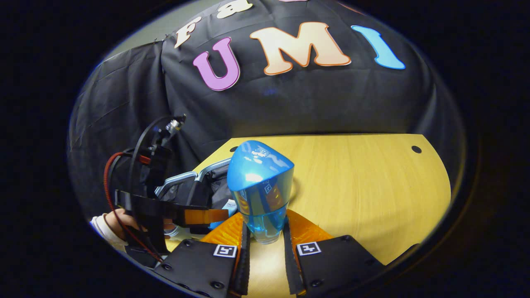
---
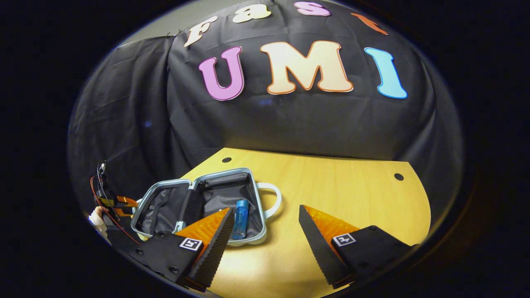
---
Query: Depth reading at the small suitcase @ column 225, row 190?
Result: Approximately 46 cm.
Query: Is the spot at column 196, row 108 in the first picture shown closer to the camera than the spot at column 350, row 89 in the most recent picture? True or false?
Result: False.
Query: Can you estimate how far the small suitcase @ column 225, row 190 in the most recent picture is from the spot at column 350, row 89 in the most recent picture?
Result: Approximately 68 cm.
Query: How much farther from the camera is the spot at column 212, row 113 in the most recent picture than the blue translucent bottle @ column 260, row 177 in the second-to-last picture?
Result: 68 cm.
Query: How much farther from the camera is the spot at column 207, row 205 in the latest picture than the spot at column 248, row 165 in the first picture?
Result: 32 cm.
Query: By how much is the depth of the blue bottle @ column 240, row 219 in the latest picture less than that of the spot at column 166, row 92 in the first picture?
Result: 48 cm.
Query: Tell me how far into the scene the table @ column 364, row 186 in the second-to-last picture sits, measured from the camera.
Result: Approximately 28 cm.
